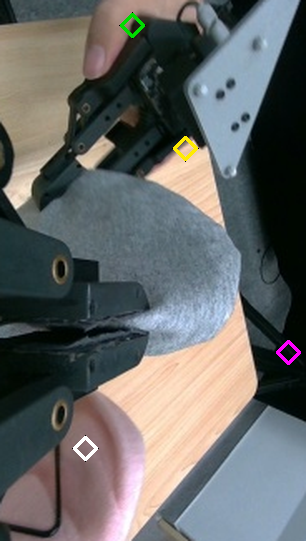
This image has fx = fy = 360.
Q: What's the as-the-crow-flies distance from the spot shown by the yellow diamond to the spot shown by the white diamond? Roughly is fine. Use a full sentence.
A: The vector from the spot shown by the yellow diamond to the spot shown by the white diamond has a length of 0.37 m.
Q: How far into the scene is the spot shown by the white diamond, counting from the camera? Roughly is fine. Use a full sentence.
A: The spot shown by the white diamond sits 0.22 m from the camera.
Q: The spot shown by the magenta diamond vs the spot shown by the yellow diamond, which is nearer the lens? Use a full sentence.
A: Between the spot shown by the magenta diamond and the spot shown by the yellow diamond, the one closer to the camera is the spot shown by the yellow diamond.
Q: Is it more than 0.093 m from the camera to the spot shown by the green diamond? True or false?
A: true
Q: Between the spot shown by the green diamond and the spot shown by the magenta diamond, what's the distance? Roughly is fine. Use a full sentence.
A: The segment joining the spot shown by the green diamond and the spot shown by the magenta diamond has a length of 1.47 m.
